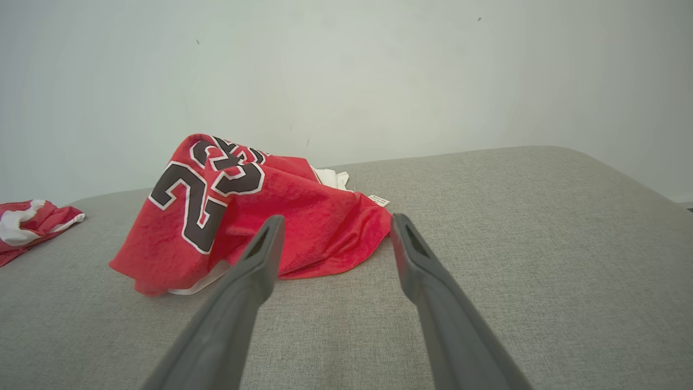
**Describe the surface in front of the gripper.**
A grey fabric-covered surface

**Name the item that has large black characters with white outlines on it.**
A red jersey

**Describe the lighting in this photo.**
Soft, even and slightly dim

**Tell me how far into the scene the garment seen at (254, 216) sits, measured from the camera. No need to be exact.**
About 236 mm.

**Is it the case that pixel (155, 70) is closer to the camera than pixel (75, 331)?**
No.

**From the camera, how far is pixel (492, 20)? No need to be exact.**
About 488 mm.

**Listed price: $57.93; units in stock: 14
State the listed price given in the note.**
The listed price is $57.93.

